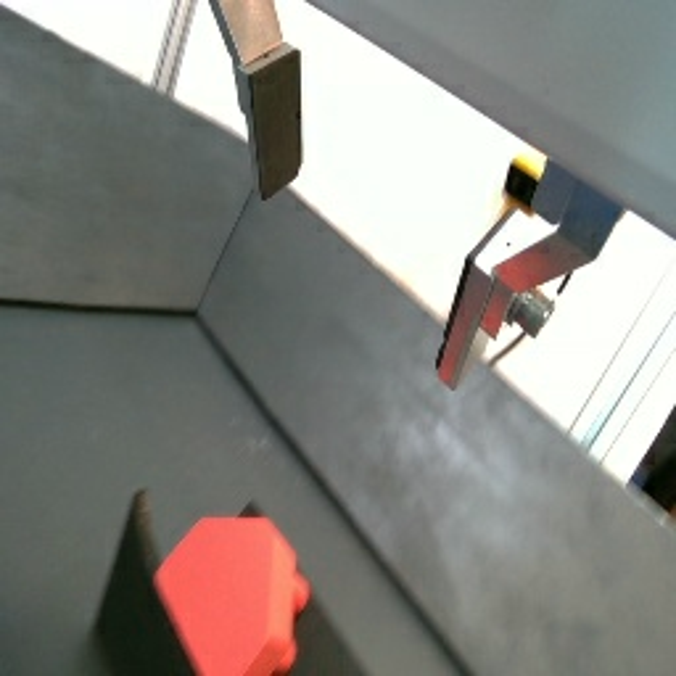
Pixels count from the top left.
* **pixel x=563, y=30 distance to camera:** 62 mm
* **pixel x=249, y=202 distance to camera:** 607 mm
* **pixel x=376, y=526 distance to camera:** 388 mm
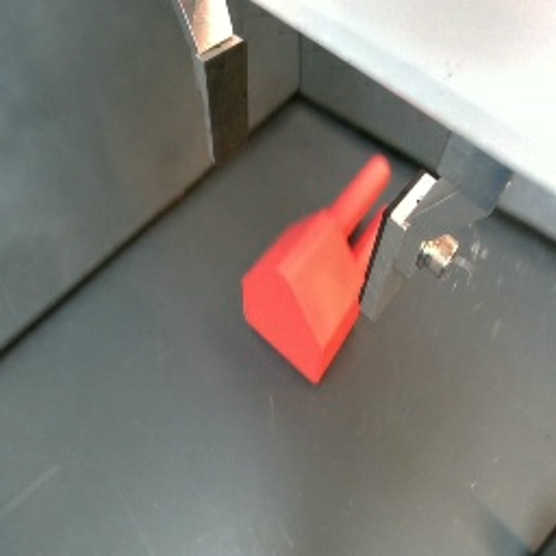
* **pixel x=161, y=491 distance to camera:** 164 mm
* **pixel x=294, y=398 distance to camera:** 183 mm
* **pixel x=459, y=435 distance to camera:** 168 mm
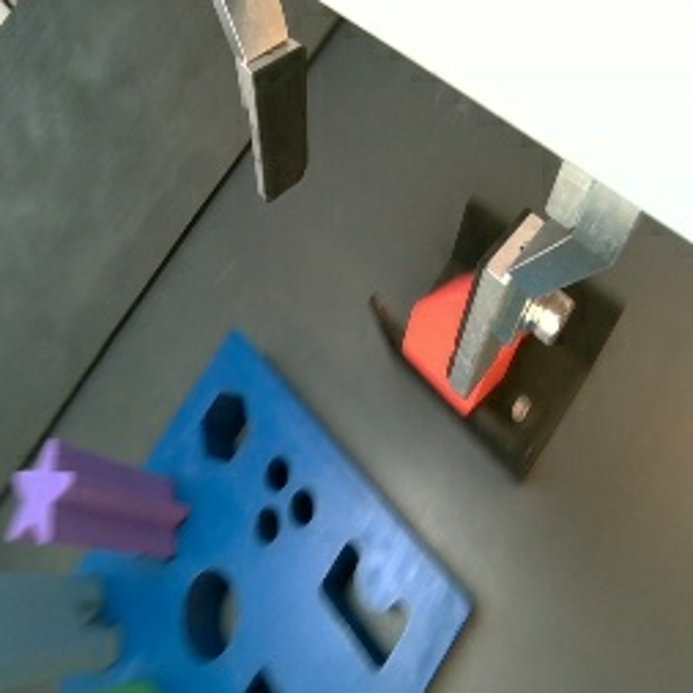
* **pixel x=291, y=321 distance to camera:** 391 mm
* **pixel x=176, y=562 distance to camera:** 301 mm
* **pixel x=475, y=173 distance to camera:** 376 mm
